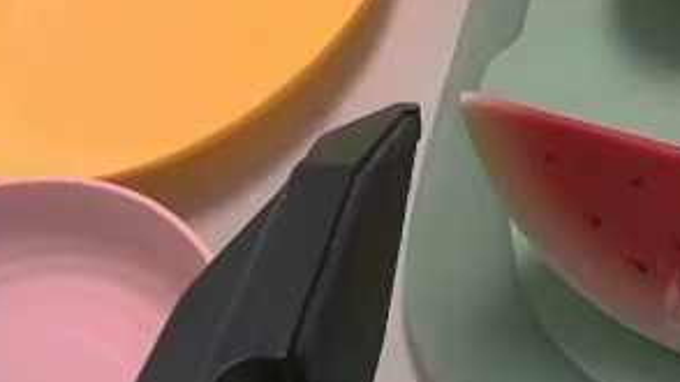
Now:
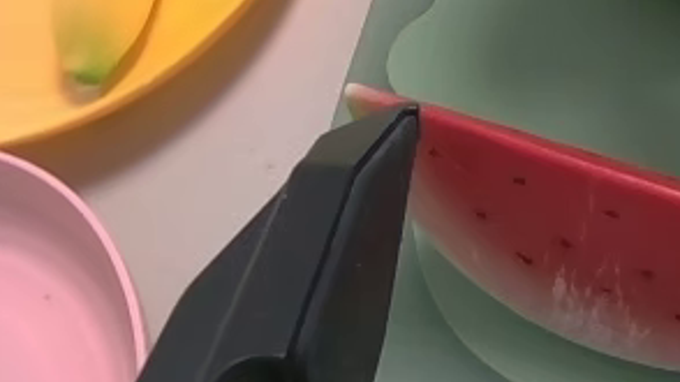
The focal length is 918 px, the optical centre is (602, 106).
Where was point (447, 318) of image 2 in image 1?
[552, 335]
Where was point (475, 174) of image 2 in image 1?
[597, 173]
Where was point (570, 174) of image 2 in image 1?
out of view
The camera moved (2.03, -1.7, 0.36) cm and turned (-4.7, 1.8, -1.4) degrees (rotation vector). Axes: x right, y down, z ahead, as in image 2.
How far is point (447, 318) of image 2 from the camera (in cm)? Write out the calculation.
In image 1: (552, 335)
Lens distortion: small
Without the rotation = (552, 335) rotated by (4.7, -1.8, 1.4) degrees = (519, 255)
Shift in x = 519 − 447 = 72 px
Pixels from centre = 519 − 602 = -83 px
Depth = (focal length × move right − pixels from centre × move ahead) / shift = (918 × 2.03 − (-83) × 0.36) / 72 = (1863.54 − (-29.88)) / 72 = 1893.42 / 72 = 26.3 cm
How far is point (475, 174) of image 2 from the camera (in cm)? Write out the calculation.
In image 1: (597, 173)
Lens distortion: small
Without the rotation = (597, 173) rotated by (4.7, -1.8, 1.4) degrees = (567, 97)
Shift in x = 567 − 475 = 92 px
Pixels from centre = 567 − 602 = -35 px
Depth = (focal length × move right − pixels from centre × move ahead) / shift = (918 × 2.03 − (-35) × 0.36) / 92 = (1863.54 − (-12.6)) / 92 = 1876.14 / 92 = 20.4 cm
